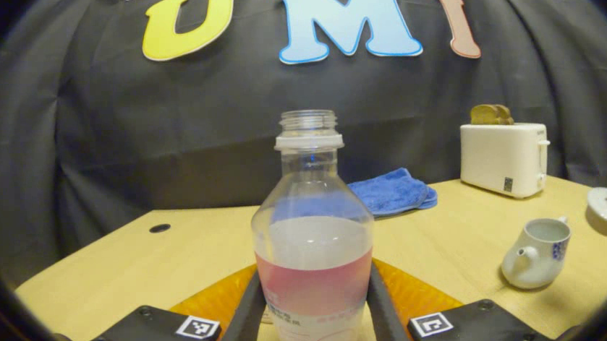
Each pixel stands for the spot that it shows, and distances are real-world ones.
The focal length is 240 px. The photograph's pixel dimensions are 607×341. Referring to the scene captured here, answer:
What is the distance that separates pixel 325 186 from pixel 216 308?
0.089m

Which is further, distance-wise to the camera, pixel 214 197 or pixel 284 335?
pixel 214 197

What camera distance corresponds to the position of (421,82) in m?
0.517

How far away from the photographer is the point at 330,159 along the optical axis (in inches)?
4.25

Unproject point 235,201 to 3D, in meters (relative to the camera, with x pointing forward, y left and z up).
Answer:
(0.600, 0.183, -0.095)

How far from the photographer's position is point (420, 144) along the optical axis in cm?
55.3

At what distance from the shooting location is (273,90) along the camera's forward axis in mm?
530

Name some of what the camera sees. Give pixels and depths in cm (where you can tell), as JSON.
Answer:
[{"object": "bottle", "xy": [314, 245], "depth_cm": 9.4}, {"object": "table", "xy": [136, 267], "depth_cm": 29.8}, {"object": "teapot", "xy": [538, 253]}]

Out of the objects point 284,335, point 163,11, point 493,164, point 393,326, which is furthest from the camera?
point 163,11

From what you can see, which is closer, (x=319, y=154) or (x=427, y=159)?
(x=319, y=154)

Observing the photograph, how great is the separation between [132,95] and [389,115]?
2.452ft

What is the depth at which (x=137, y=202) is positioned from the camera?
60.9cm

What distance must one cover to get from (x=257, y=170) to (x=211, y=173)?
0.128 metres

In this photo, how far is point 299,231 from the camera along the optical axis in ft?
0.315

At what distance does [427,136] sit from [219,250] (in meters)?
0.578

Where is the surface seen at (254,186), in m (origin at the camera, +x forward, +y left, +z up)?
(0.587, 0.127, -0.048)

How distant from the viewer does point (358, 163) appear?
568mm

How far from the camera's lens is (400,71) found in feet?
1.678
